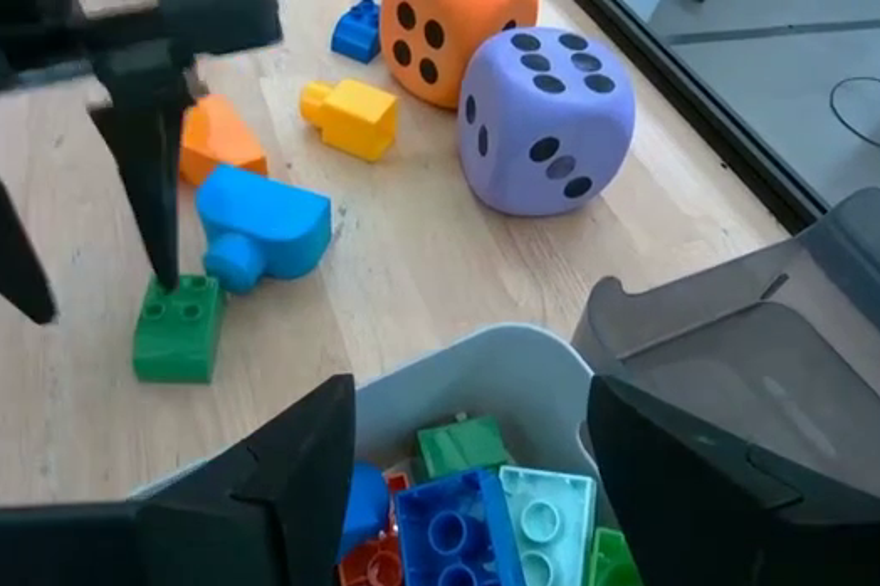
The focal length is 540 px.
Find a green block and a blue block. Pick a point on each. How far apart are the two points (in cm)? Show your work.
Green block: pixel (177, 333), depth: about 23.4 cm
Blue block: pixel (457, 539), depth: about 16.6 cm
Difference in the image plane: about 13.1 cm
Depth difference = 23.4 - 16.6 = 6.8 cm
Distance = sqrt(difference in the image plane^2 + depth difference^2) = sqrt(13.1^2 + 6.8^2) = 14.8 cm
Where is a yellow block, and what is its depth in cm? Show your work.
Pixel: (348, 108)
Opposite edges: (302, 97), (393, 132)
Size in the image = sqrt((393 - 302)^2 + (132 - 97)^2) = 97 px
Real size: about 5.8 cm
Depth = focal length * real size / size in the image = 540 * 5.8 / 97 = 32.3 cm
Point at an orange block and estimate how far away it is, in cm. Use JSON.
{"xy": [217, 136], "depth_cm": 29.1}
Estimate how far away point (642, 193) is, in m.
0.352
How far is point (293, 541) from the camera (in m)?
0.069
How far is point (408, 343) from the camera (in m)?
0.267
